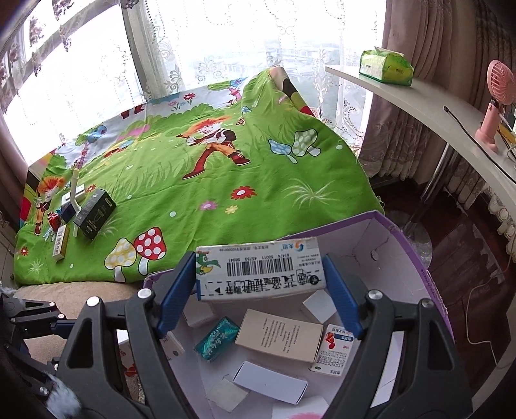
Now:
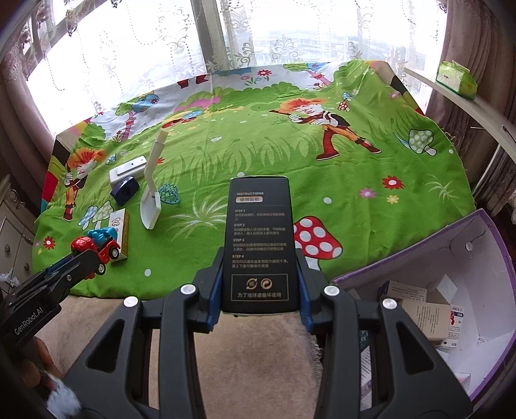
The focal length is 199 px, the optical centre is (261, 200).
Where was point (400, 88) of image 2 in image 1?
[289, 91]
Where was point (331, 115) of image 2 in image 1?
[223, 132]
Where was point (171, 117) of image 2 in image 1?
[112, 146]
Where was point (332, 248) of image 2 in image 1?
[160, 251]
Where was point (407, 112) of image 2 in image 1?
[290, 115]
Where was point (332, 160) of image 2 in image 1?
[195, 178]
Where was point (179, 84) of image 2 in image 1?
[122, 115]
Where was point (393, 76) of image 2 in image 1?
[284, 80]
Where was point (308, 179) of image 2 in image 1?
[166, 197]
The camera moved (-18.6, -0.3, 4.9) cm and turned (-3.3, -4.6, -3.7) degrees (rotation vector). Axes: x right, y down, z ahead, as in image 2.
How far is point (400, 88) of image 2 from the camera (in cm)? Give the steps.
Match in image 1: (289, 91)
Lens distortion: too large to triangulate
Estimated depth ≈ 28.5 cm
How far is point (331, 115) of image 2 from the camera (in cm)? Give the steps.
Match in image 1: (223, 132)
Lens distortion: too large to triangulate
Estimated depth ≈ 37.2 cm
